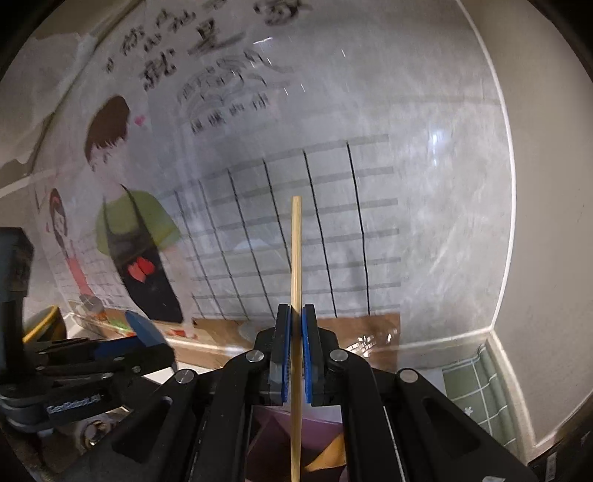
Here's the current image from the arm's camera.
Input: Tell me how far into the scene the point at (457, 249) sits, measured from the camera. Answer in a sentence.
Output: The point at (457, 249) sits about 19.9 cm away.
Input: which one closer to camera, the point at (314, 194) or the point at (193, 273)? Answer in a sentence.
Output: The point at (314, 194) is nearer the lens.
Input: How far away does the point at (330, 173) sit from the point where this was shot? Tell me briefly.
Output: Maybe 20.2 cm.
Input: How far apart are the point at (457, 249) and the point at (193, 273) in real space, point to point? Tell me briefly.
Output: About 32.9 cm.
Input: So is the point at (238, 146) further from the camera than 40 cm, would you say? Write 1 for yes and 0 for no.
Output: 0
